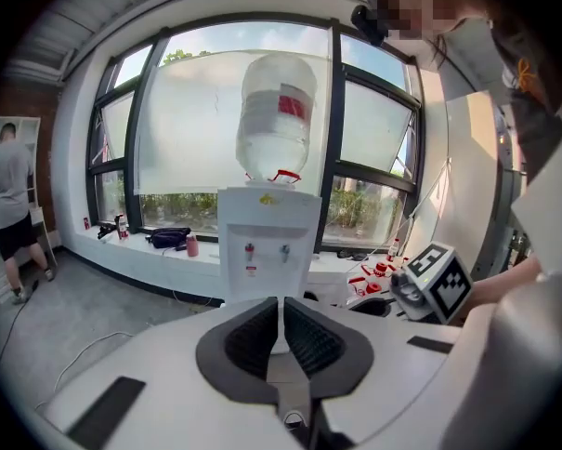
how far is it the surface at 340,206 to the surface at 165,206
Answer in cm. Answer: 151.9 cm.
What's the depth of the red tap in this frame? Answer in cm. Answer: 40.5 cm.
